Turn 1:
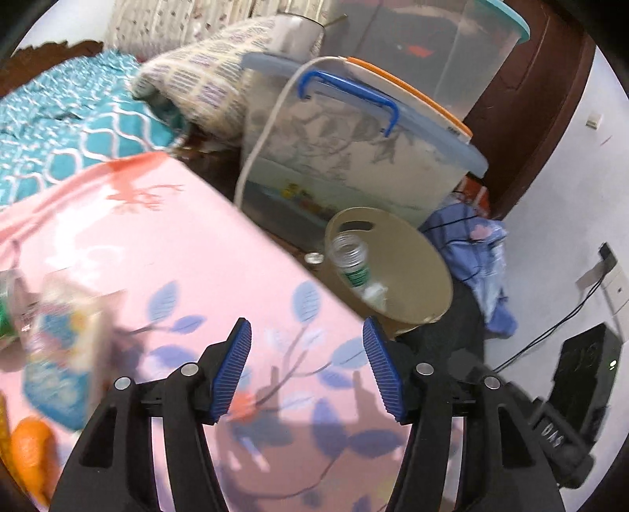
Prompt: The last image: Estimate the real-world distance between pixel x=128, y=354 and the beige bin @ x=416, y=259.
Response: 0.429 m

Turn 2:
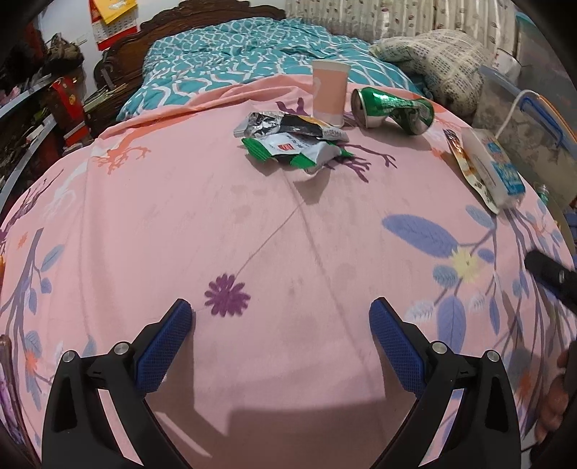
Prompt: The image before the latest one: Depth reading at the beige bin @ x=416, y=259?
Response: 0.398 m

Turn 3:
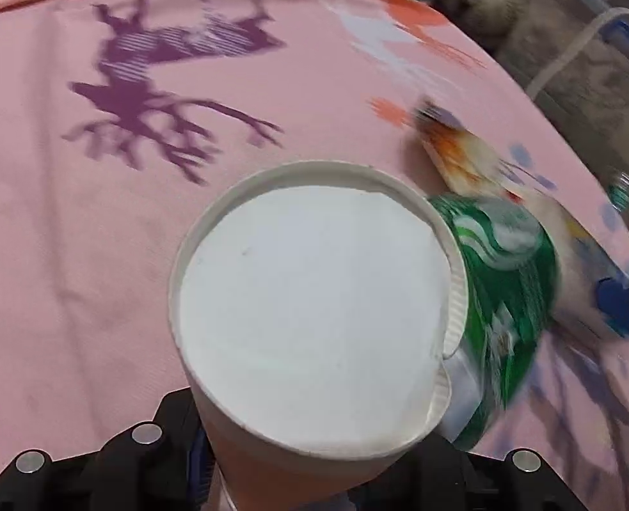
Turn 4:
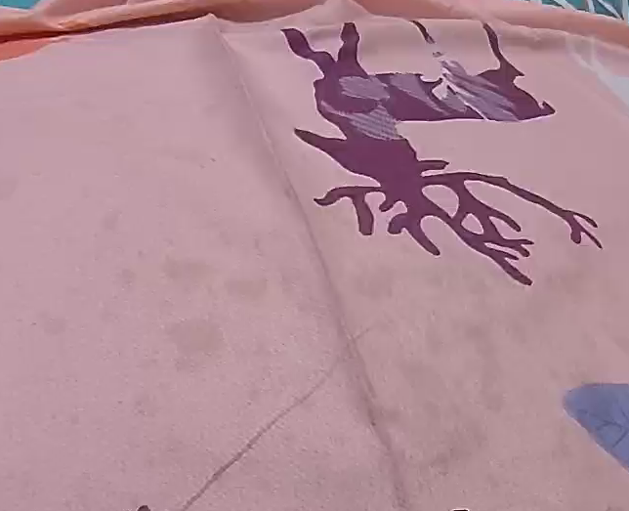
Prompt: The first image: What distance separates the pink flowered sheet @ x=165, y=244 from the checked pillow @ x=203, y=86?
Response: 0.356 m

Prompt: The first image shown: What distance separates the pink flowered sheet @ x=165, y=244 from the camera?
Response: 0.225 m

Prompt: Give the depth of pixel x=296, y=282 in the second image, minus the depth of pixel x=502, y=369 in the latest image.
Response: -0.035 m

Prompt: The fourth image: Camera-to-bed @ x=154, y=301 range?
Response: 0.163 m

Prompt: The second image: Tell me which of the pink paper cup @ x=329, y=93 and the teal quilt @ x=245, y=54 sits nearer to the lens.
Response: the pink paper cup

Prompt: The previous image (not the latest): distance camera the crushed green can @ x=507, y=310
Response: 0.133 m

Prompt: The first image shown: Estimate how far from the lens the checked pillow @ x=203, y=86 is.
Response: 0.347 m

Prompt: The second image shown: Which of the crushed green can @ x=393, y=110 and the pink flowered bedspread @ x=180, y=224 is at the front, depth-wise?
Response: the pink flowered bedspread

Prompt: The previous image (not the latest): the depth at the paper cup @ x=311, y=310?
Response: 0.057 m

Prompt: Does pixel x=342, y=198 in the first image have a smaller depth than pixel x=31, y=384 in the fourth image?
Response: nope

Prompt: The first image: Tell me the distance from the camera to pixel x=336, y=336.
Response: 0.209 m

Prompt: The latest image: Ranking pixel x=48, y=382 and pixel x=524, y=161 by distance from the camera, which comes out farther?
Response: pixel x=524, y=161

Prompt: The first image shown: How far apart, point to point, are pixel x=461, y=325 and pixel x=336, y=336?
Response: 0.562 m

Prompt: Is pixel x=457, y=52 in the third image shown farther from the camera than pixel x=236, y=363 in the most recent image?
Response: yep

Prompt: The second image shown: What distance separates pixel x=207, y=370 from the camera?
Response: 0.095 m

